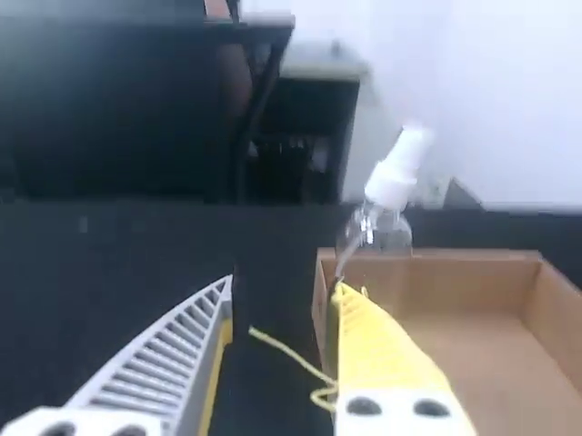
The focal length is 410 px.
Input: Report the depth value at the spot at (443, 82). [centimetres] Answer in JSON.
Output: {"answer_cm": 121.0}
Input: how much farther is the spot at (550, 64) compared to the spot at (75, 19)
[centimetres] Answer in JSON.
Output: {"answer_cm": 25.5}
Input: What depth would a depth sensor at the camera report for the spot at (497, 200) in centimetres? Answer in JSON.
Output: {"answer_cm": 100.1}
